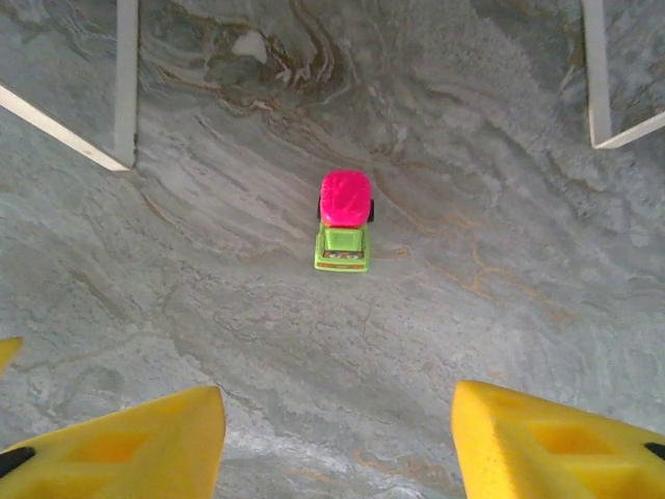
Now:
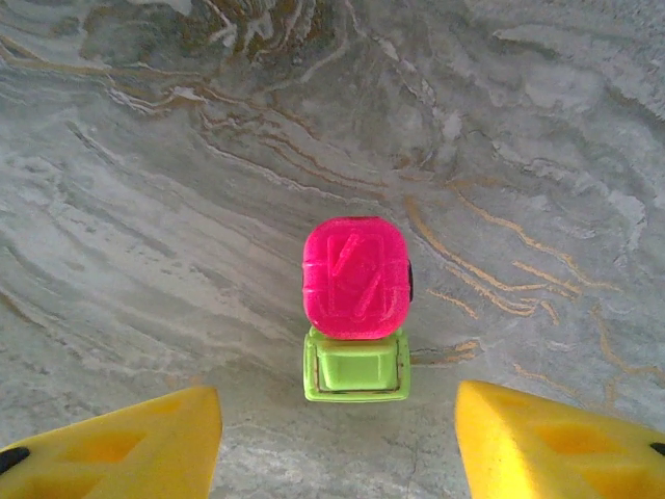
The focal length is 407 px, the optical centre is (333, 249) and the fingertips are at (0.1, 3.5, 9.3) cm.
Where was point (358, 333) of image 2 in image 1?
[345, 221]
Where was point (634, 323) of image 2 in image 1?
[491, 245]
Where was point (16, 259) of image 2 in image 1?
[160, 186]
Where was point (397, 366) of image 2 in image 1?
[362, 242]
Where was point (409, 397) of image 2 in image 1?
[369, 273]
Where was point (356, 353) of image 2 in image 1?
[343, 232]
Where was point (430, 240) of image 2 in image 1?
[386, 193]
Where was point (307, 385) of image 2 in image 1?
[316, 257]
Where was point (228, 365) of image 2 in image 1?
[272, 251]
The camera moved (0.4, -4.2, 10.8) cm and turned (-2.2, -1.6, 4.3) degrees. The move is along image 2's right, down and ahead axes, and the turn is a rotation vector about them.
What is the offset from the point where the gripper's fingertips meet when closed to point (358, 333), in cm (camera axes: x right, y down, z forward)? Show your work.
In image 1: (345, 221)
Lens distortion: small
With the camera's turn undone = (345, 221) rotated by (2.2, 1.6, -4.3) degrees = (354, 204)
Shift in y = 204 - 333 = -129 px
Pixels from centre = 204 - 249 = -45 px
Depth = (focal length * move down - pixels from centre * move ahead) / shift = (407 * (-4.2) - (-45) * 10.8) / (-129) = (-1709.4 - (-486)) / (-129) = -1223.4 / (-129) = 9.5 cm
Right of the camera = (x - centre x) * depth / focal length = (358 - 333) * 9.5 / 407 = 0.6 cm
Down from the camera = (y - centre y) * depth / focal length = (333 - 249) * 9.5 / 407 = 2.0 cm
From the fingertips = (right, down, depth) - fingertips = (0.6, 2.0, 9.5) - (0.1, 3.5, 9.3) = (0.5, -1.5, 0.2) cm
Between the fingers? maybe
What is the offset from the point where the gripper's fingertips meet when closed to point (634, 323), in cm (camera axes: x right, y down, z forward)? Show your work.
In image 1: (491, 245)
Lens distortion: small
With the camera's turn undone = (491, 245) rotated by (2.2, 1.6, -4.3) degrees = (503, 217)
Shift in x = 503 - 634 = -131 px
Pixels from centre = 503 - 333 = 170 px
Depth = (focal length * move right - pixels from centre * move ahead) / shift = (407 * 0.4 - 170 * 10.8) / (-131) = (162.8 - 1836) / (-131) = -1673.2 / (-131) = 12.8 cm
Right of the camera ≈ 9.6 cm
Down from the camera ≈ 2.4 cm
From the fingertips = (right, down, depth) - fingertips = (9.6, 2.4, 12.8) - (0.1, 3.5, 9.3) = (9.5, -1.1, 3.5) cm
Between the fingers? no
